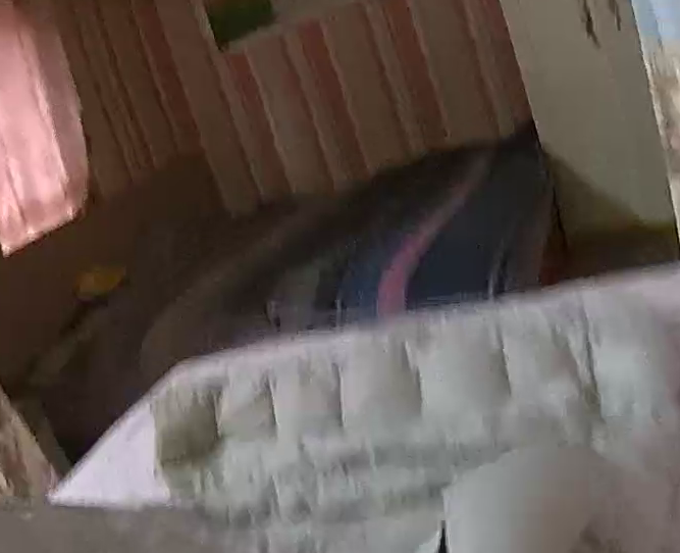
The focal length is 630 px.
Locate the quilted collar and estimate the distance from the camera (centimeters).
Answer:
[432, 385], 41.3 centimeters

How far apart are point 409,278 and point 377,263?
0.146 metres

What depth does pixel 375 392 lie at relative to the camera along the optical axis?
16.85 inches

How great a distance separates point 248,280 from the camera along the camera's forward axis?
209.4cm

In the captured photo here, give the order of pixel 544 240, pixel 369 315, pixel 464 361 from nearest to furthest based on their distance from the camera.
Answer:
pixel 464 361 < pixel 369 315 < pixel 544 240

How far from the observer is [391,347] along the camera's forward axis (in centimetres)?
44.3

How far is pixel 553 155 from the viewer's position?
256.6cm

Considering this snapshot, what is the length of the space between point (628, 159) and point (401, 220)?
1106 millimetres

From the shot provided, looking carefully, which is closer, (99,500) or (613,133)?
(99,500)

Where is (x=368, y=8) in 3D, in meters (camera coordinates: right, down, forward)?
(0.088, -1.433, 3.166)

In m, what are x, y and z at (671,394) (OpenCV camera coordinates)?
(0.190, 0.067, 0.322)

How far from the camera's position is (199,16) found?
11.591 ft

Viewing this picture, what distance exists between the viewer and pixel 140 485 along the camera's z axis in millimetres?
613

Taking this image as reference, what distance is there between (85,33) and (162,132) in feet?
2.670

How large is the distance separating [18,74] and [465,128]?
239.3 cm

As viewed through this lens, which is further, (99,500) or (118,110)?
(118,110)

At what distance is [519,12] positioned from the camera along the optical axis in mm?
2400

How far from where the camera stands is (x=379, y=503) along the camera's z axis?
0.376 meters
